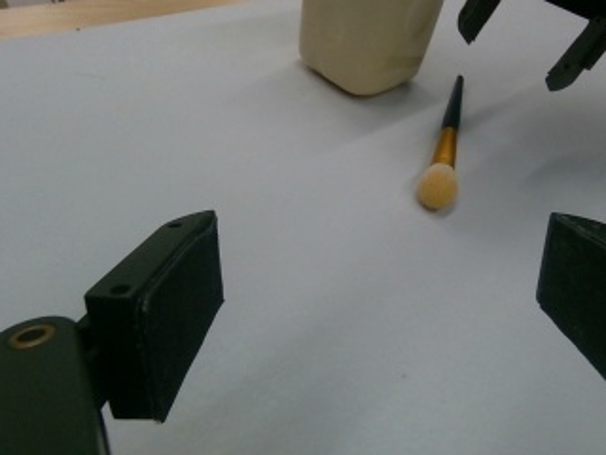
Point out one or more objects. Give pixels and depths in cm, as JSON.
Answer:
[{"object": "brush", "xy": [445, 150], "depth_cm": 26.4}, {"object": "cup", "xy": [368, 44], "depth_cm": 27.7}]

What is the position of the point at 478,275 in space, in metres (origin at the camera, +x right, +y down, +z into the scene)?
(0.092, 0.025, 0.208)

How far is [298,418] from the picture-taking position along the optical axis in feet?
0.49

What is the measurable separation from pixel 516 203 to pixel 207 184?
0.625 feet

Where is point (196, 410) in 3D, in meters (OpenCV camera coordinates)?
(-0.037, 0.064, 0.148)

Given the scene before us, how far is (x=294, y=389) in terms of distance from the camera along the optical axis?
157mm

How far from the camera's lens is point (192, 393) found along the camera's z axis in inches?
5.96

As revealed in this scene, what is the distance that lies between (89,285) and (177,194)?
0.06 m

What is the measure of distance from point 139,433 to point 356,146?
201 mm

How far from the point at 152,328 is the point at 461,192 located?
0.23 metres

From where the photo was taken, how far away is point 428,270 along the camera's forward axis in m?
0.21

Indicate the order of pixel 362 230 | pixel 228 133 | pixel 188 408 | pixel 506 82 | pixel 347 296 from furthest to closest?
pixel 506 82
pixel 228 133
pixel 362 230
pixel 347 296
pixel 188 408

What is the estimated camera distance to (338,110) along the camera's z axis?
0.982ft

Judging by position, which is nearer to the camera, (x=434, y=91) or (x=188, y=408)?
(x=188, y=408)

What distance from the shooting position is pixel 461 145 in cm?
29.1

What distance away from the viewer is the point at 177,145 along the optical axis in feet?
0.81

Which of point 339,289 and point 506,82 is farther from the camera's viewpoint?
point 506,82

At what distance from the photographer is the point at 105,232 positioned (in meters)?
0.20
